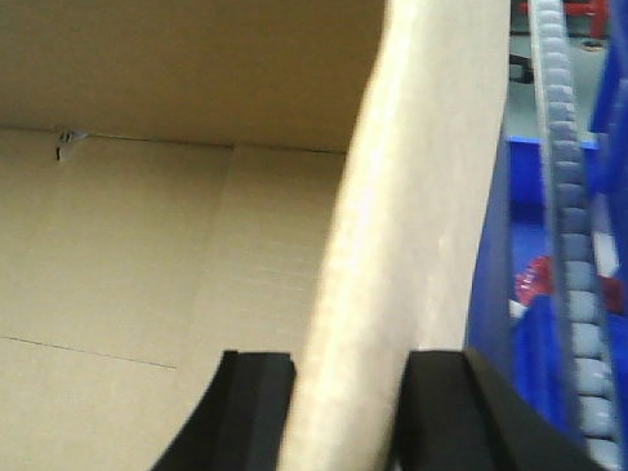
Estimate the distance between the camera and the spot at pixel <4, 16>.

27.2 cm

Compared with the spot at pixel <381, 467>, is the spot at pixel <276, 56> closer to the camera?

No

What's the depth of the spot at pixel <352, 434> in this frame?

7.8 cm

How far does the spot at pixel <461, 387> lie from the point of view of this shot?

9.6 cm

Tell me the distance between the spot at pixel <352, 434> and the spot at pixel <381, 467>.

1.9 cm

